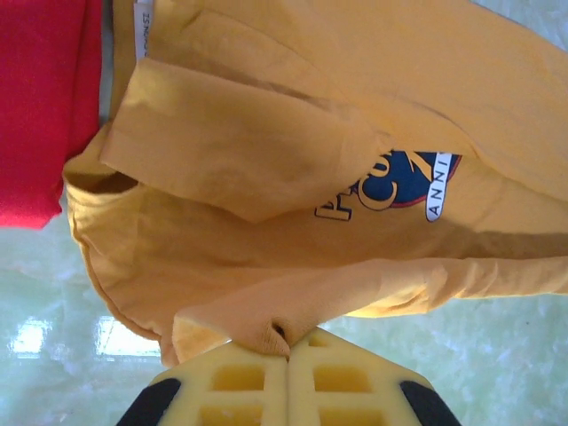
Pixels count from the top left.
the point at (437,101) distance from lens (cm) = 31
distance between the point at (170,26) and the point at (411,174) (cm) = 23
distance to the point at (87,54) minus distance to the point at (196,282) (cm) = -6
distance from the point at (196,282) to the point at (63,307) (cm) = 9
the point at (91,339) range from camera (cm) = 24
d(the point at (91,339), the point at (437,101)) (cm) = 34
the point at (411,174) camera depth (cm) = 31
